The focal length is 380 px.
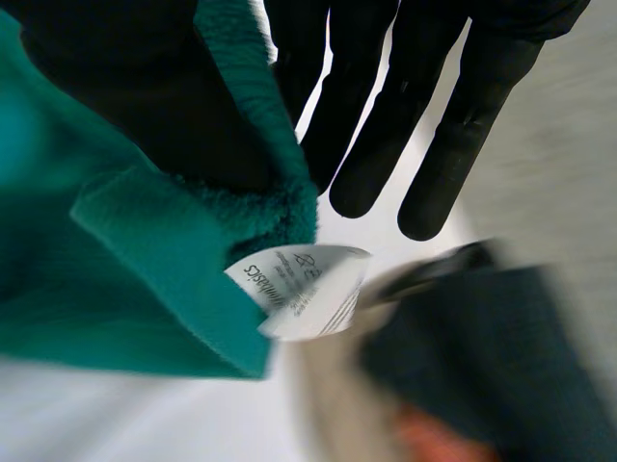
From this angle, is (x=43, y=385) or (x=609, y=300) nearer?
(x=43, y=385)

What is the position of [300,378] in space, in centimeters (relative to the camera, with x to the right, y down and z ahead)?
(-0.3, 10.6, 26.6)

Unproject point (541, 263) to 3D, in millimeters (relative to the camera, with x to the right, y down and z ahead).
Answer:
(358, 54, 572)

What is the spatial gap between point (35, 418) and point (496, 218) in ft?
1.985

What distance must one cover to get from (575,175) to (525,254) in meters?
0.134

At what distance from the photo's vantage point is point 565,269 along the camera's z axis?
0.557m

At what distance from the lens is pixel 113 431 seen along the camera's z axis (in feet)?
0.625

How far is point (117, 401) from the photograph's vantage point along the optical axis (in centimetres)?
19.6

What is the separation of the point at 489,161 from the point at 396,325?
415mm

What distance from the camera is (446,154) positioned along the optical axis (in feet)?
0.388

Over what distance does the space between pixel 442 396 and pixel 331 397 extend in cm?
7.5

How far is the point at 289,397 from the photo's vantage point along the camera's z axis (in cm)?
27.6

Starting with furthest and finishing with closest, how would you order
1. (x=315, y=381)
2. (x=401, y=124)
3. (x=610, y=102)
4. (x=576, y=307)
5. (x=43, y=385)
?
(x=576, y=307) → (x=610, y=102) → (x=315, y=381) → (x=43, y=385) → (x=401, y=124)

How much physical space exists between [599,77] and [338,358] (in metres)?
0.491

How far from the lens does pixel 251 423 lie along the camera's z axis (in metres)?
0.249

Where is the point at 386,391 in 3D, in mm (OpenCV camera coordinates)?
(56, 114, 263)

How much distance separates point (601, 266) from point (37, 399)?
0.648m

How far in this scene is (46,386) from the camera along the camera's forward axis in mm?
176

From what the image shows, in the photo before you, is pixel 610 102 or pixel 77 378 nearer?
pixel 77 378

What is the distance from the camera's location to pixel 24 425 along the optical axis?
0.547 ft

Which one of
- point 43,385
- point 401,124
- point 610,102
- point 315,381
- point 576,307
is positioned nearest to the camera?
point 401,124

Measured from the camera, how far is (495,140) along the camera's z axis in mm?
562

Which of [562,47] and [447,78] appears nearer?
[562,47]
